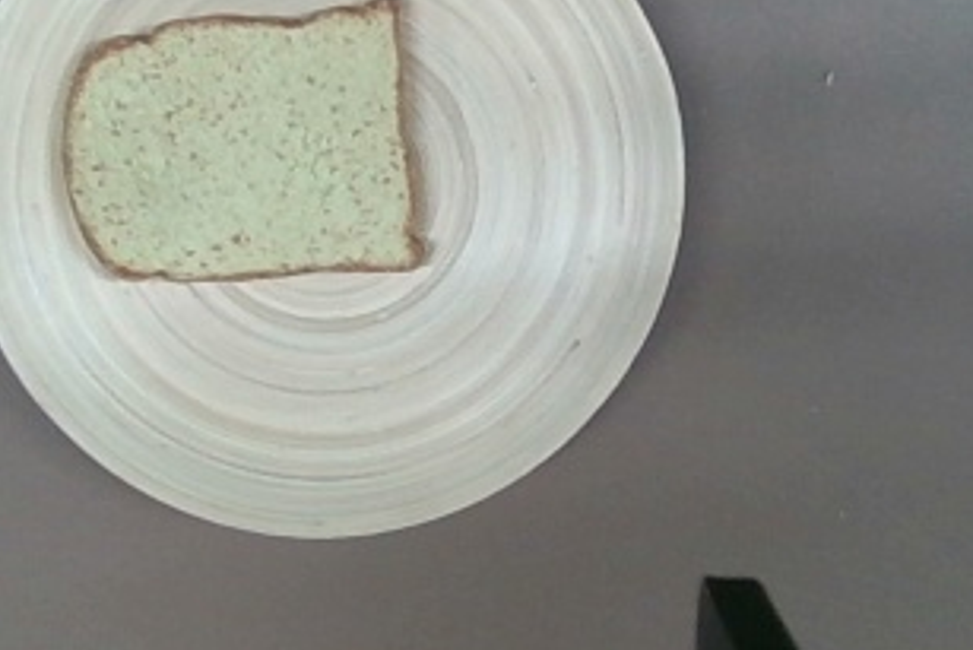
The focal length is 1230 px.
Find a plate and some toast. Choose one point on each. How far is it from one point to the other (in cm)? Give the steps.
Plate: at (562, 236), depth: about 53.2 cm
Toast: at (248, 144), depth: about 51.2 cm
Gap across the image: about 13.8 cm
Depth gap = 53.2 - 51.2 = 2.0 cm
Straight-line distance = sqrt(gap across the image^2 + depth gap^2) = sqrt(13.8^2 + 2.0^2) = 13.9 cm
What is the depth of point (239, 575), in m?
0.565
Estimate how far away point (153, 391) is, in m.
0.528
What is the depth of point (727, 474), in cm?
57.2
